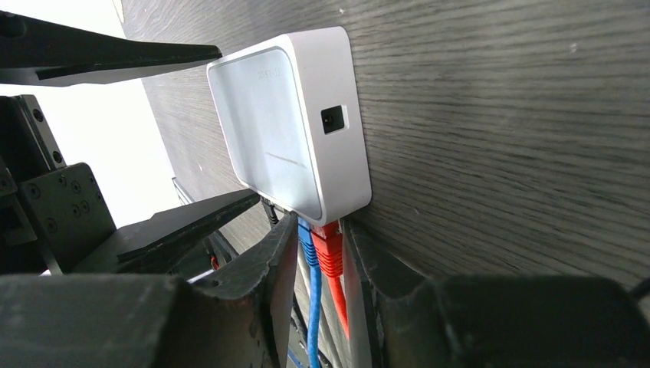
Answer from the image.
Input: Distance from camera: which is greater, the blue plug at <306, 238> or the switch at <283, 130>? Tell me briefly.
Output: It would be the blue plug.
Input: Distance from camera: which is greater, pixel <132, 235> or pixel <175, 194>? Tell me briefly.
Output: It would be pixel <175, 194>.
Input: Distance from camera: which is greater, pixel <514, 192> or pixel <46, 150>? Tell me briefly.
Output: It would be pixel <46, 150>.
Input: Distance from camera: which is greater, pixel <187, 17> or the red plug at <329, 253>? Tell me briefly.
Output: It would be pixel <187, 17>.
